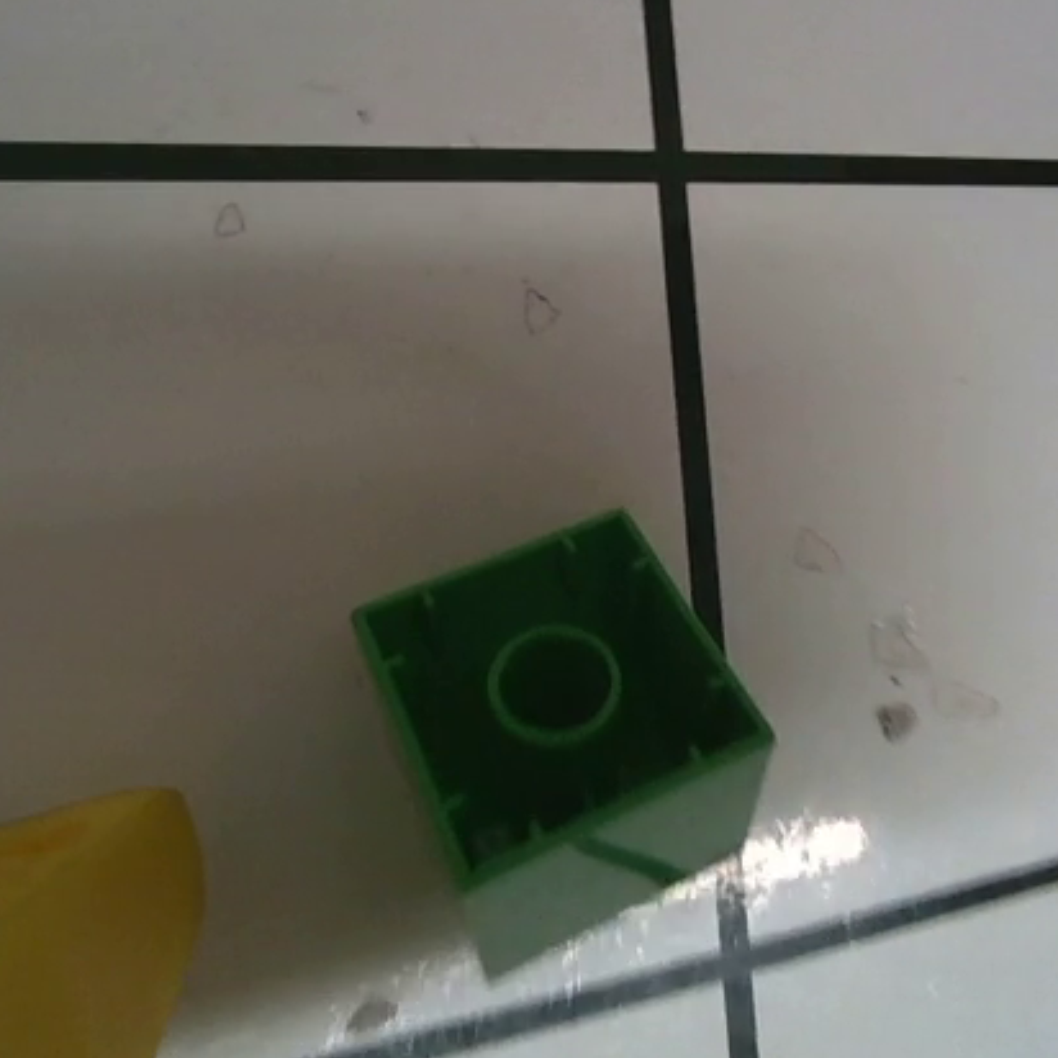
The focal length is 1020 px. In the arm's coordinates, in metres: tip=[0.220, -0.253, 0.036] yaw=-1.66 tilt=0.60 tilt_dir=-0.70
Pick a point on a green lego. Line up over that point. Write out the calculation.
Green lego: pixel (586, 743)
Going straight down, the gripper lands at: (633, 842)
Gap right in the picture ≈ -0.002 m
Gap up in the picture ≈ 0.008 m
Picture right, in the arm's axes = (cos(yaw), sin(yaw)) = (cos(-1.66), sin(-1.66)) = (-0.089, -0.996)
Picture up, in the arm's axes = (-sin(yaw), cos(yaw)) = (0.996, -0.089)
Move = gap right · picture right + gap up · picture up = -0.002 · (-0.089, -0.996) + 0.008 · (0.996, -0.089) = (0.008, 0.001) m
Target = tip + move = (0.220, -0.253) + (0.008, 0.001) = (0.228, -0.252) m
Distance to move = √(0.008² + 0.001²) = 0.008 m
Already lined up (within 0.02 m)? 0.008 < 0.02, so yes
